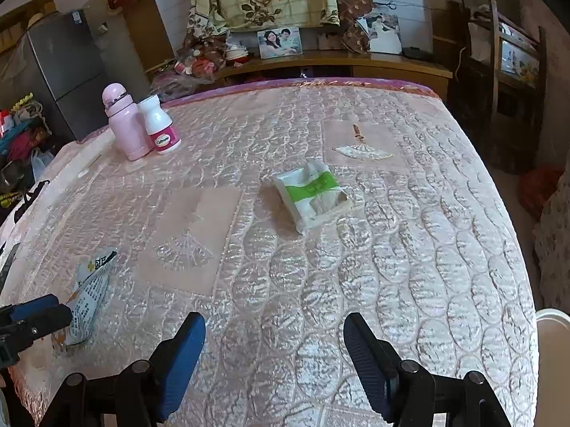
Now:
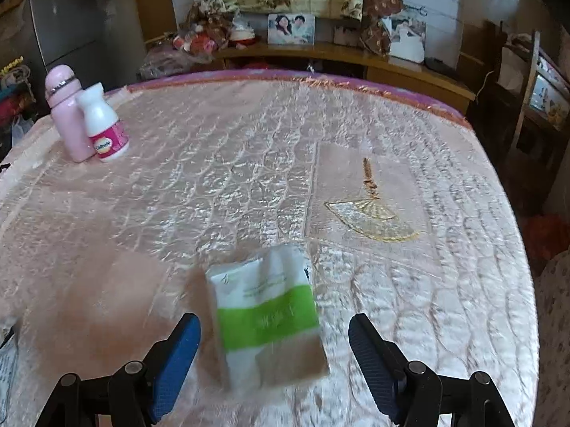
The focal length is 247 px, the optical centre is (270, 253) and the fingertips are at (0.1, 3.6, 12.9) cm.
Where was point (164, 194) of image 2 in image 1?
[226, 159]
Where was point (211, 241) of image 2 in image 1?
[268, 173]
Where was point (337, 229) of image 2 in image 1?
[342, 158]
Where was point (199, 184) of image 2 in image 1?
[250, 151]
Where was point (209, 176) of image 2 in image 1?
[255, 146]
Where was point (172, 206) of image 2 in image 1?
[235, 163]
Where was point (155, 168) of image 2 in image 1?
[212, 148]
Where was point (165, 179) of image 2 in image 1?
[223, 152]
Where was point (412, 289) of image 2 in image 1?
[394, 179]
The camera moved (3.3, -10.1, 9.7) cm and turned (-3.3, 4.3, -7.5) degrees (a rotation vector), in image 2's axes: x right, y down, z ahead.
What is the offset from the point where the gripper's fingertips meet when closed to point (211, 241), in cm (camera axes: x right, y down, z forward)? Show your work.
In image 1: (268, 173)
Lens distortion: small
Without the rotation = (268, 173) rotated by (3.3, -4.3, 7.5) degrees = (261, 156)
Disparity in y = 156 − 241 = -85 px
Pixels from centre = 156 − 253 = -97 px
Depth = (focal length × move down − pixels from centre × move ahead) / disparity = (247 × (-10.1) − (-97) × 9.7) / (-85) = (-2494.7 − (-940.9)) / (-85) = -1553.8 / (-85) = 18.3 cm
Right of the camera ≈ -4.5 cm
Down from the camera ≈ -1.0 cm
From the fingertips = (right, down, depth) − fingertips = (-4.5, -1.0, 18.3) − (0.1, 3.6, 12.9) = (-4.6, -4.6, 5.4) cm
Is that point where the fingertips would close? no
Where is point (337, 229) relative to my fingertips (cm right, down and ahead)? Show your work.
In image 1: (342, 158)
Lens distortion: too large to triangulate
Estimated depth ≈ 17.3 cm
Right of the camera ≈ 4.8 cm
Down from the camera ≈ -1.8 cm
From the fingertips = (right, down, depth) − fingertips = (4.8, -1.8, 17.3) − (0.1, 3.6, 12.9) = (4.7, -5.4, 4.4) cm
Is that point where the fingertips would close? no
